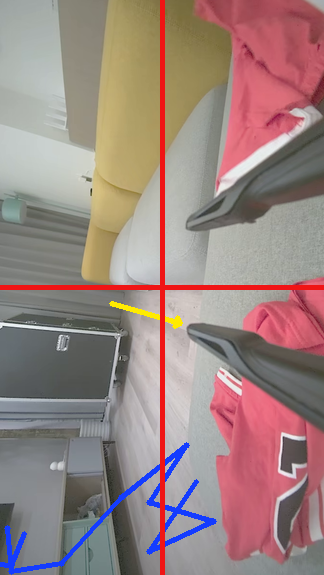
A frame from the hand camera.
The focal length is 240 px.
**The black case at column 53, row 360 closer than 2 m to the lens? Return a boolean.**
False

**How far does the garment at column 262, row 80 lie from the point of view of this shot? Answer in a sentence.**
The z-distance from the camera to the garment at column 262, row 80 is 0.25 m.

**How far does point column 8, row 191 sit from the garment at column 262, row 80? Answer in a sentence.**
distance from the garment at column 262, row 80 to point column 8, row 191 is roughly 3.46 m

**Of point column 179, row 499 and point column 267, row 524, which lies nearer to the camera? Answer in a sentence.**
Measured from the camera, the closer of point column 179, row 499 and point column 267, row 524 is point column 267, row 524.

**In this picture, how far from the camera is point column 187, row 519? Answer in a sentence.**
Relative to the camera, point column 187, row 519 sits at a depth of 1.04 m.

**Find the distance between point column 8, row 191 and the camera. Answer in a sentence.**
From the viewpoint of this photo, point column 8, row 191 is 2.92 m away.

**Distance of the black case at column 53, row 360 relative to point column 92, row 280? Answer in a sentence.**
The vector from point column 92, row 280 to the black case at column 53, row 360 has a length of 0.95 m.

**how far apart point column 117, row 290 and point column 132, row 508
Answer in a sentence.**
From point column 117, row 290 to point column 132, row 508 it is 2.51 m.

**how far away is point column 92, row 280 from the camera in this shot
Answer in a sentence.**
The distance from the camera to point column 92, row 280 is 2.85 m.

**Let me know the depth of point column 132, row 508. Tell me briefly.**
Point column 132, row 508 is at a depth of 1.77 m.

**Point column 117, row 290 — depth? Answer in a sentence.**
Point column 117, row 290 appears at a camera distance of 3.65 m.

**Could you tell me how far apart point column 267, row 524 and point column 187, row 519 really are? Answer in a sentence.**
Going straight from point column 267, row 524 to point column 187, row 519 covers 1.21 m.

